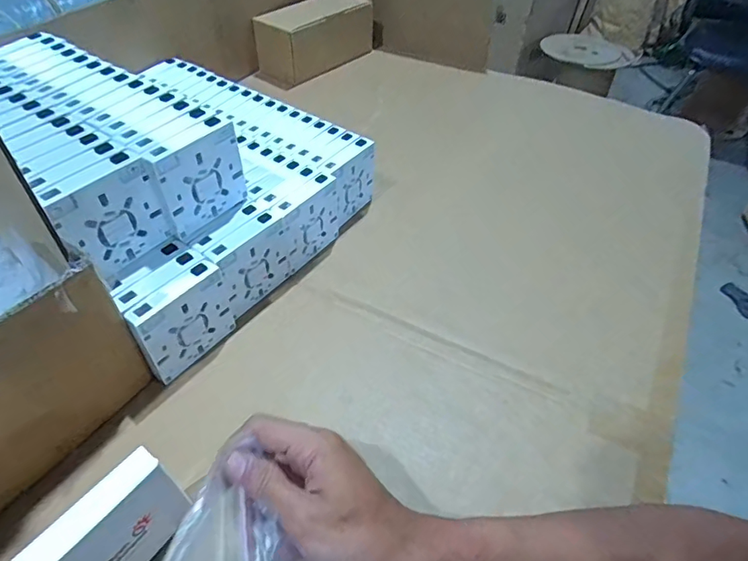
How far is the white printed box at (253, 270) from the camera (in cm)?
49.4
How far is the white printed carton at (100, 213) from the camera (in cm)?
40.5
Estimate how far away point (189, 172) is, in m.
0.442
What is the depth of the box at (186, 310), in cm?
44.4
